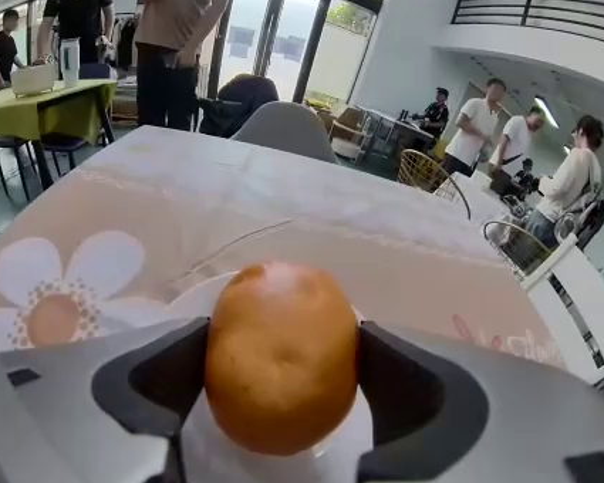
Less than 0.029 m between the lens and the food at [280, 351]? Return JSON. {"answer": false}
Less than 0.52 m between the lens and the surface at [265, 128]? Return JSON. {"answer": false}
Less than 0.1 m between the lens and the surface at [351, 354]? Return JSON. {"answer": true}
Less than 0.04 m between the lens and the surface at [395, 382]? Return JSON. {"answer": false}
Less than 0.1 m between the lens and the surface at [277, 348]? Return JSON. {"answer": true}
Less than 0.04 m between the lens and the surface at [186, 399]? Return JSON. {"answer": false}
